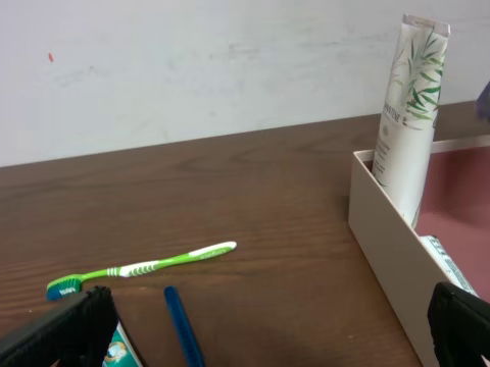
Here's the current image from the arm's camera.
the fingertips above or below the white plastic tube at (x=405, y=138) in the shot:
Below.
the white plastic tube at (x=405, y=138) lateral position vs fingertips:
Right by 11.1 cm.
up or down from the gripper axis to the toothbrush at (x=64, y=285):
Down.
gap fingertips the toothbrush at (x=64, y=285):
29.7 cm.
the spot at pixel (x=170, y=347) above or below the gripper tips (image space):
Below.
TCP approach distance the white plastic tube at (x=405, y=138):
17.7 cm.
